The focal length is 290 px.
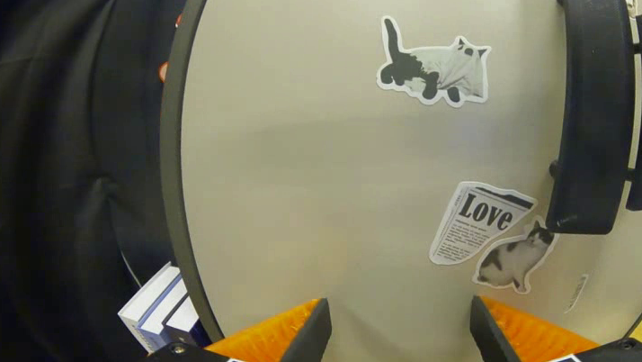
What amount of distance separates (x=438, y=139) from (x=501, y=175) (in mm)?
37

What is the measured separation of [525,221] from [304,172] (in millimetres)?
117

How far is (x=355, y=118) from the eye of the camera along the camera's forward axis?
130 millimetres

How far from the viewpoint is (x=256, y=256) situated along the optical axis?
165mm

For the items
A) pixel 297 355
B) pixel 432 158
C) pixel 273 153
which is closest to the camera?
pixel 297 355

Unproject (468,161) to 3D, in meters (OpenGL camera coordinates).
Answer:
(0.067, 0.010, -0.120)

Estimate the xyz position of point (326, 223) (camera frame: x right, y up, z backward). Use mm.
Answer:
(2, -25, -146)

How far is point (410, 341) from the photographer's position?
5.96 inches

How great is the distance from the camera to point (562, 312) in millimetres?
118

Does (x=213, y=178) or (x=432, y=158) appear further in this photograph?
(x=213, y=178)

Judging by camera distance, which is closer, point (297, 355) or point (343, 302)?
point (297, 355)

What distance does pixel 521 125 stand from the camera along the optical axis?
108mm

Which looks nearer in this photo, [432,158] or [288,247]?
[432,158]

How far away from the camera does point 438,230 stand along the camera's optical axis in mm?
130

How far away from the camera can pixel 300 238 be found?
0.501 feet

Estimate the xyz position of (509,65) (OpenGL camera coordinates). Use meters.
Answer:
(0.085, 0.063, -0.103)

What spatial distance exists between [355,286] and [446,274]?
0.166ft

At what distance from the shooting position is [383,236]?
0.14m

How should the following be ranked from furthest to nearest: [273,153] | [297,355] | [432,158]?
[273,153] > [432,158] > [297,355]

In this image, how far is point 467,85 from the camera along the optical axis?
0.11 meters

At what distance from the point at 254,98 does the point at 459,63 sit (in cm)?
10.4

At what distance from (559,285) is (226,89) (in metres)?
0.23

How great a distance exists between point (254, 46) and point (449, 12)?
102 mm
